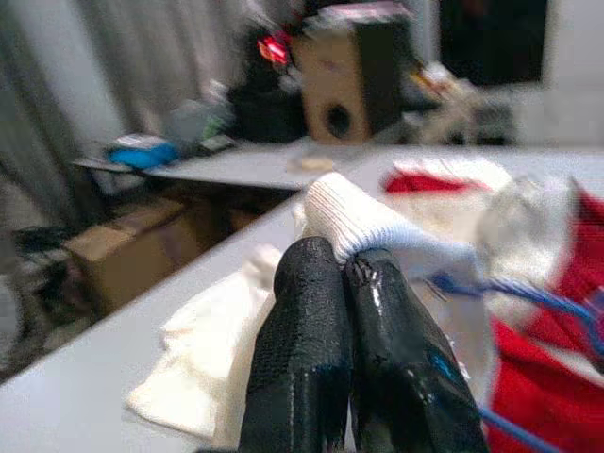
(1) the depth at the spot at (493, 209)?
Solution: Around 52.3 cm.
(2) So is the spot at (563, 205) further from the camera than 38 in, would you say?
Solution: no
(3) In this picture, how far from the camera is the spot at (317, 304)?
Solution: It's about 6.6 cm away.
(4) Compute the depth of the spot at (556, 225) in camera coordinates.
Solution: It's 47.7 cm away.
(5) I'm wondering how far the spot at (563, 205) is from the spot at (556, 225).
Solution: ~2.6 cm
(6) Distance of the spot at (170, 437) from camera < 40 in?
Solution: yes
